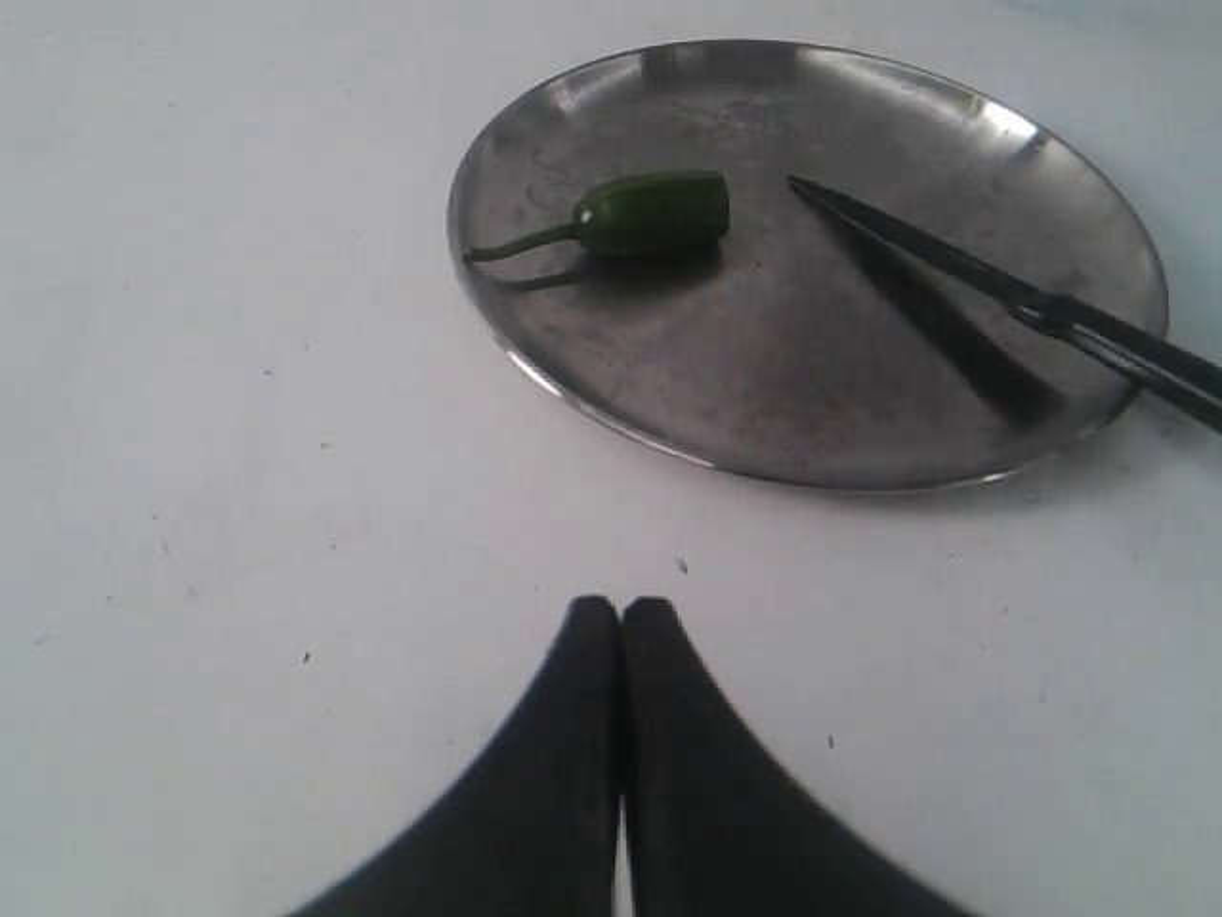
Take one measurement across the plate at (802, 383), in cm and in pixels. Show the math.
Physical size ≈ 25.3 cm
Edge pixels: (447, 208), (1167, 323)
Size in the image = √((1167 - 447)² + (323 - 208)²) = 729 px
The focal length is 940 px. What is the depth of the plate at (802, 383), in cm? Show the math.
Depth = focal length × physical size / size in the image = 940 × 25.3 / 729 = 32.6 cm
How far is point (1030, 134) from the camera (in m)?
0.393
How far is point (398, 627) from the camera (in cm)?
23.0
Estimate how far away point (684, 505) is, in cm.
26.3
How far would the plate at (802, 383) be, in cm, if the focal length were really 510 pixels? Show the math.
Depth = focal length × physical size / size in the image = 510 × 25.3 / 729 = 17.7 cm
